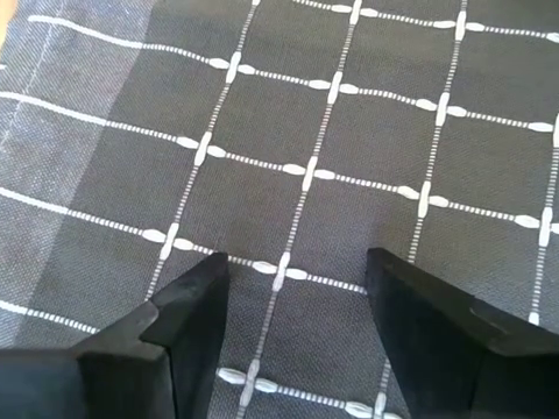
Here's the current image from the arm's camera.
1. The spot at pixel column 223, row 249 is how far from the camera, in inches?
About 4.4in.
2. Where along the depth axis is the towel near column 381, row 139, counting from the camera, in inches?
About 4.8in.
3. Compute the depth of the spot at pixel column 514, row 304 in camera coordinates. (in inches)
About 4.3in.
